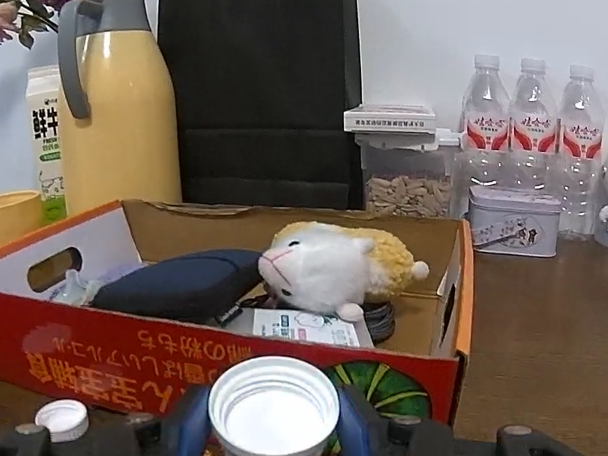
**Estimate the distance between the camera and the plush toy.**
Maybe 0.277m.

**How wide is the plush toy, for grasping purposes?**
That'd be about 0.051m.

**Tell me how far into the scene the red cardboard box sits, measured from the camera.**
The depth is 0.252m.

